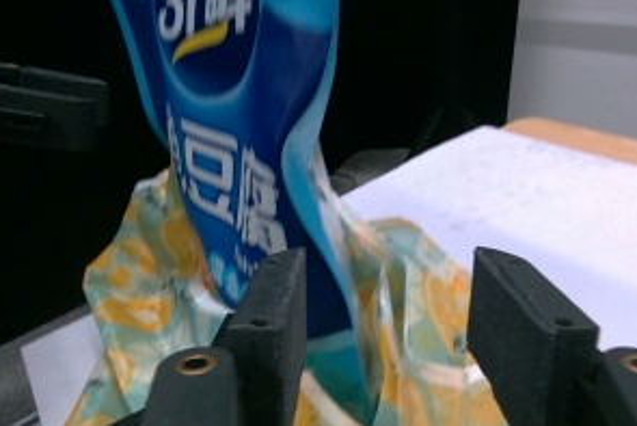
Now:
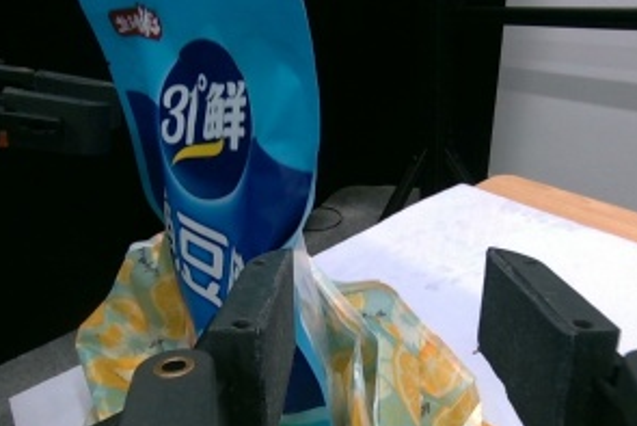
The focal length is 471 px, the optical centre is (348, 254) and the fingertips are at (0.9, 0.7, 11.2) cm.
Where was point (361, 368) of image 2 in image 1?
[388, 295]
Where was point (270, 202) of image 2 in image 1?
[283, 74]
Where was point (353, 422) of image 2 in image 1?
[381, 352]
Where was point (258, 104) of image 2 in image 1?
out of view
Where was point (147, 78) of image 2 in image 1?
out of view
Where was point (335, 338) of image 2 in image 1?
[358, 267]
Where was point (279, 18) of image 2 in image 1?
out of view
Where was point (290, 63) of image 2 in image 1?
out of view
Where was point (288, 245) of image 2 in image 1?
[303, 125]
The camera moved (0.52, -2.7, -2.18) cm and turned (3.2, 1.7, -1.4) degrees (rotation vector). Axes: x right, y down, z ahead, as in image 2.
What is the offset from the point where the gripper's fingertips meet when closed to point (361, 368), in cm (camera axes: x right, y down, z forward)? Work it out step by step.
Match in image 1: (388, 295)
Lens distortion: small
Without the rotation = (388, 295) rotated by (-3.2, -1.7, 1.4) degrees = (373, 322)
Parallax in y = 322 - 368 = -46 px
Pixels from centre = 322 - 254 = 68 px
Depth = (focal length × move down - pixels from centre × move ahead) / parallax = (471 × (-2.7) - 68 × (-2.18)) / (-46) = (-1271.7 - (-148.24)) / (-46) = -1123.46 / (-46) = 24.4 cm
Right of the camera = (x - centre x) × depth / focal length = (361 - 348) × 24.4 / 471 = 0.7 cm
Down from the camera = (y - centre y) × depth / focal length = (368 - 254) × 24.4 / 471 = 5.9 cm
Offset = (right, down, depth) - fingertips = (0.7, 5.9, 24.4) - (0.9, 0.7, 11.2) = (-0.2, 5.2, 13.2) cm
If I closed now, would that point be between the fingertips? no
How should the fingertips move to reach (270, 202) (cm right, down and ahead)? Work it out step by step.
Match in image 1: (283, 74)
Lens distortion: small
Without the rotation = (283, 74) rotated by (-3.2, -1.7, 1.4) degrees = (274, 101)
Parallax in y = 101 - 202 = -101 px
Pixels from centre = 101 - 254 = -153 px
Depth = (focal length × move down - pixels from centre × move ahead) / parallax = (471 × (-2.7) - (-153) × (-2.18)) / (-101) = (-1271.7 - 333.54) / (-101) = -1605.24 / (-101) = 15.9 cm
Right of the camera = (x - centre x) × depth / focal length = (270 - 348) × 15.9 / 471 = -2.6 cm
Down from the camera = (y - centre y) × depth / focal length = (202 - 254) × 15.9 / 471 = -1.8 cm
Offset = (right, down, depth) - fingertips = (-2.6, -1.8, 15.9) - (0.9, 0.7, 11.2) = (-3.5, -2.5, 4.7) cm
If I closed now, would that point be between the fingertips? no
